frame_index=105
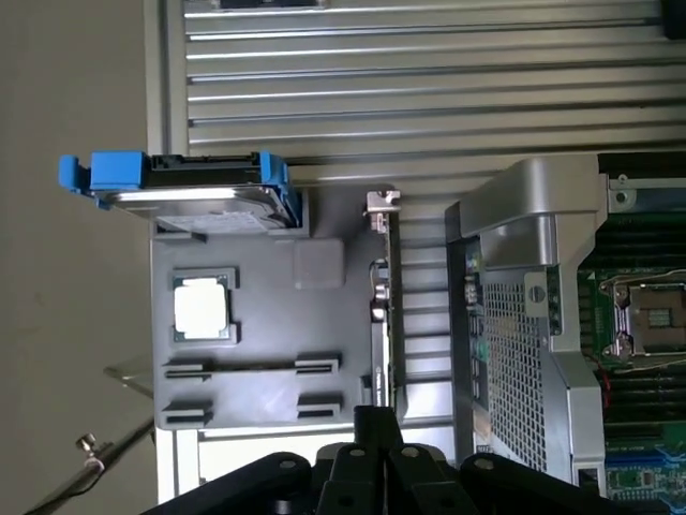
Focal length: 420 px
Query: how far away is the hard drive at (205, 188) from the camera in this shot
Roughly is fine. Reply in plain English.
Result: The depth of the hard drive at (205, 188) is 0.22 m.
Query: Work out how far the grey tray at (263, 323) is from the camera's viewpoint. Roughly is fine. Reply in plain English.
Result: The grey tray at (263, 323) appears at a camera distance of 0.37 m.
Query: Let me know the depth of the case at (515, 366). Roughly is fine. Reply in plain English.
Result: From the lens, the case at (515, 366) is about 0.27 m away.
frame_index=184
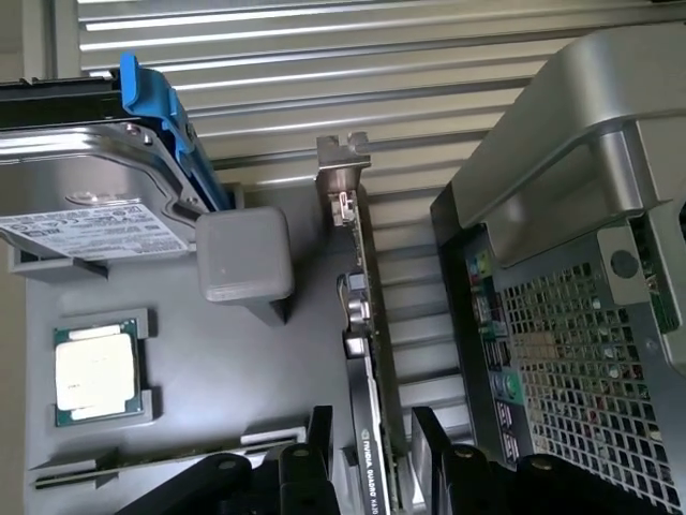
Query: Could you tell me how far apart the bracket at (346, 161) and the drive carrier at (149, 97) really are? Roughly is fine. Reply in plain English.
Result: A string stretched from the bracket at (346, 161) to the drive carrier at (149, 97) would measure 0.07 m.
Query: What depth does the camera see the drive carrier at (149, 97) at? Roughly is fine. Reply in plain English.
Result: The drive carrier at (149, 97) lies at roughly 0.13 m from the camera.
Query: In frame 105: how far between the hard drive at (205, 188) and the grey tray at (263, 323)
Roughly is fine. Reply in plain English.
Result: The hard drive at (205, 188) and the grey tray at (263, 323) are 0.17 m apart.
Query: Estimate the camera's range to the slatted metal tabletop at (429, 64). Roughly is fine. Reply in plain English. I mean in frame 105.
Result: Measured from the camera, the slatted metal tabletop at (429, 64) is 0.39 m away.
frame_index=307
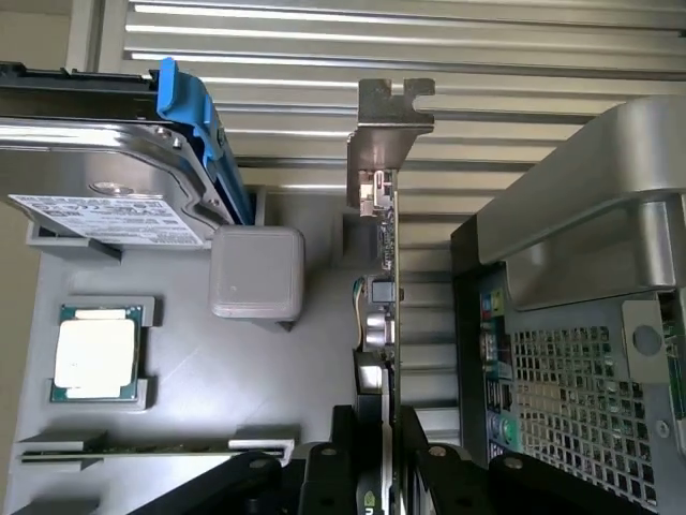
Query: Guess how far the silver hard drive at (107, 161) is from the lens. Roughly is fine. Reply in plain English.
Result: The silver hard drive at (107, 161) sits 0.14 m from the camera.
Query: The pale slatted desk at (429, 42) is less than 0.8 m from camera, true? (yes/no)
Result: yes
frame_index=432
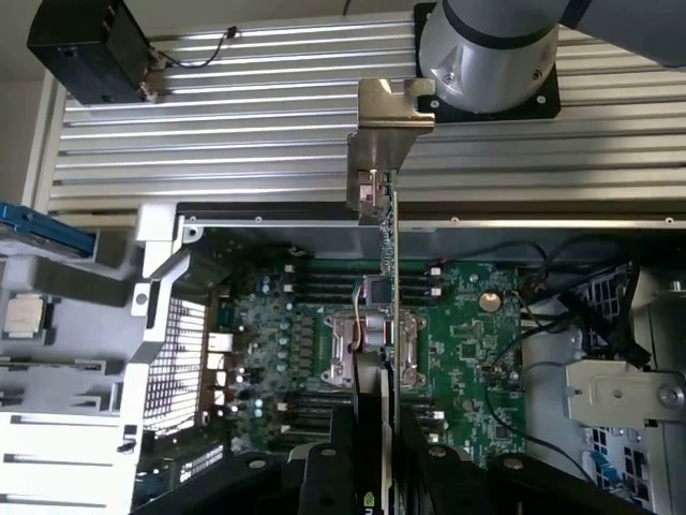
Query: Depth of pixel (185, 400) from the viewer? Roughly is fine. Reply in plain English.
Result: From the lens, pixel (185, 400) is about 0.37 m away.
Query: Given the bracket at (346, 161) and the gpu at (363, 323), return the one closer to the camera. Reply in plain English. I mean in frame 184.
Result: When the bracket at (346, 161) and the gpu at (363, 323) are compared by distance to the camera, the closer is the bracket.
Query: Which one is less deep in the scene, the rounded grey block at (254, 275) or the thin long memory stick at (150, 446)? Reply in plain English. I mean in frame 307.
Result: Of the rounded grey block at (254, 275) and the thin long memory stick at (150, 446), the shallower in depth is the rounded grey block.
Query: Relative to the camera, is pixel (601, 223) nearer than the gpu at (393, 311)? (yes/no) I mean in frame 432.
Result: no
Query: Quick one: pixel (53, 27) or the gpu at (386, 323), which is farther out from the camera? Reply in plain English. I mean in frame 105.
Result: Comparing pixel (53, 27) and the gpu at (386, 323), the more distant object is pixel (53, 27).
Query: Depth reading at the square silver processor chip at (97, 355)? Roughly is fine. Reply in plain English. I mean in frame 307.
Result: The estimated depth of the square silver processor chip at (97, 355) from the camera is 0.24 m.
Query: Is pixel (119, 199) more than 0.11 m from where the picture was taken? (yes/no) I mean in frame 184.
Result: yes
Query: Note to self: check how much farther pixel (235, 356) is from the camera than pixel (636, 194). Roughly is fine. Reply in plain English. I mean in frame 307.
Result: The front-to-back separation from pixel (636, 194) back to pixel (235, 356) is 0.13 m.
